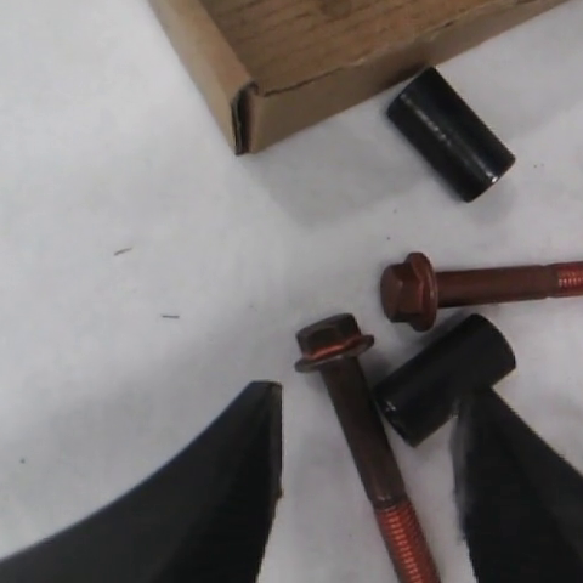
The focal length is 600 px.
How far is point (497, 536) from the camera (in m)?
0.091
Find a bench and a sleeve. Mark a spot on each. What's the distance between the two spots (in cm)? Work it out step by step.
Bench: pixel (122, 243), depth ≈ 14.9 cm
Sleeve: pixel (443, 380), depth ≈ 14.7 cm
Gap across the image ≈ 8.6 cm
Depth gap = 14.9 - 14.7 = 0.2 cm
Total distance = √(gap across the image² + depth gap²) = √(8.6² + 0.2²) = 8.6 cm
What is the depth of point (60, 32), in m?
0.153
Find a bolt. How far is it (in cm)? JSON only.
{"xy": [340, 389], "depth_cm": 14.6}
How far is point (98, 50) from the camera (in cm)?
15.4
